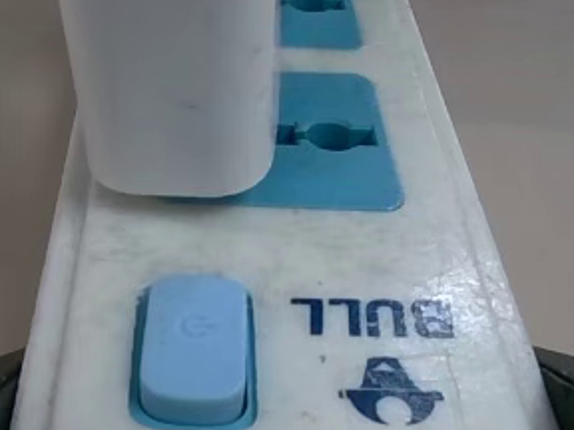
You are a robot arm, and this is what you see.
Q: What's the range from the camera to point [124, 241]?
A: 9.7 cm
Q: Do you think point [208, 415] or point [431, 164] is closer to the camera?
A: point [208, 415]
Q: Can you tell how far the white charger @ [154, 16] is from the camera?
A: 8.3 cm
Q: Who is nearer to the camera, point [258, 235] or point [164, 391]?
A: point [164, 391]
